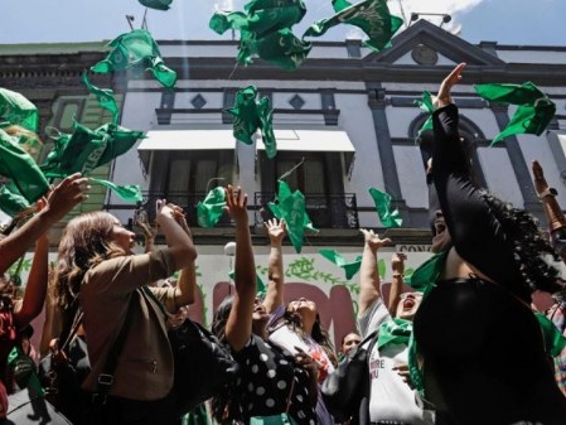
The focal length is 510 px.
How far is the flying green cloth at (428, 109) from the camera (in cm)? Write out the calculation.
Opposite edges: (424, 91), (425, 131)
Actual span ≈ 22.9 cm
Span in pixels = √((425 - 424)² + (131 - 91)²) = 40 px
Depth = focal length × actual span / span in pixels = 510 × 22.9 / 40 = 292.0 cm
